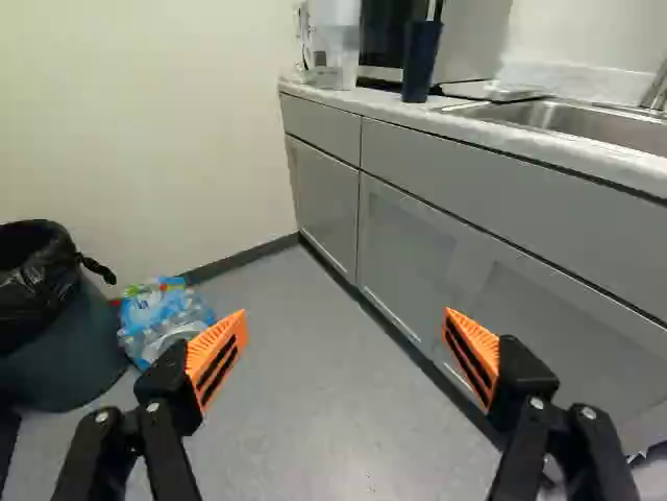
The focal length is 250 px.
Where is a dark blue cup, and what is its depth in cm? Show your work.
Pixel: (419, 62)
Opposite edges: (404, 58), (434, 63)
Size in the image = sqrt((434 - 404)^2 + (63 - 58)^2) = 30 px
Actual size: about 7.5 cm
Distance from the camera = focal length * actual size / size in the image = 250 * 7.5 / 30 = 62.5 cm
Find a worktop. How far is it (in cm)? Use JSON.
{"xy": [541, 142], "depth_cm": 41.2}
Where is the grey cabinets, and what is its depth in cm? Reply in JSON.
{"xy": [312, 198], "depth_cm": 119.6}
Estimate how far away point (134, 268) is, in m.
1.125
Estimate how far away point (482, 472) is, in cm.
70.7
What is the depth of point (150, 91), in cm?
86.0
